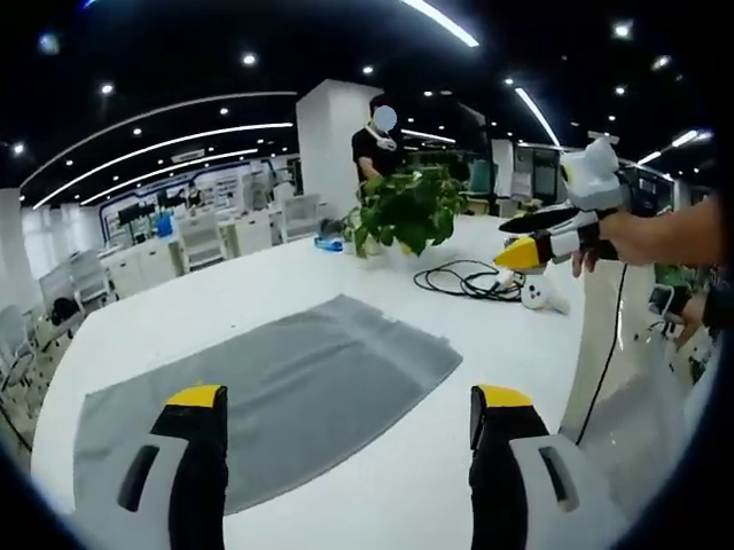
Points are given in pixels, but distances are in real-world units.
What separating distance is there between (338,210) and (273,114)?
3000mm

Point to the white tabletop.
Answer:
[391, 505]

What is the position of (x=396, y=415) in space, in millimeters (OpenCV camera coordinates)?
(46, 176, 280)

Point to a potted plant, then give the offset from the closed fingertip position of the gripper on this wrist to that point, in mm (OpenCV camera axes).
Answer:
(400,212), offset (113, -236, 524)

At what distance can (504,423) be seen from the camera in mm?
68

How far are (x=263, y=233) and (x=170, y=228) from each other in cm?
137.6

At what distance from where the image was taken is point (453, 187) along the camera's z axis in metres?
0.66

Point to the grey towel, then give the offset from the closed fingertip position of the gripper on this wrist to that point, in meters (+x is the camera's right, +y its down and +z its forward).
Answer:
(270, 401), offset (-0.129, 0.127, 0.182)

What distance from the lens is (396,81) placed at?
2922 millimetres

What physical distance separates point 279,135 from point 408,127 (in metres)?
3.34

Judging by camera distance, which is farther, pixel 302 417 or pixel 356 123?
pixel 356 123

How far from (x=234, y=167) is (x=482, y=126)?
20.043 ft

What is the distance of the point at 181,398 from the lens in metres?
0.08

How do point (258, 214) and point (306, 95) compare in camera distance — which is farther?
point (306, 95)

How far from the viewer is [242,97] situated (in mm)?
2928

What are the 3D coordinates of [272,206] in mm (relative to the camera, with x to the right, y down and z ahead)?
(-1138, -945, 2913)

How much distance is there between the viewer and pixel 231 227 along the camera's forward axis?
236.1 cm

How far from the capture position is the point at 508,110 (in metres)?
3.21

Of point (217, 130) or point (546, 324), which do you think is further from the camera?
point (217, 130)

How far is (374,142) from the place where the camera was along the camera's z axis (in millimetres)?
1508
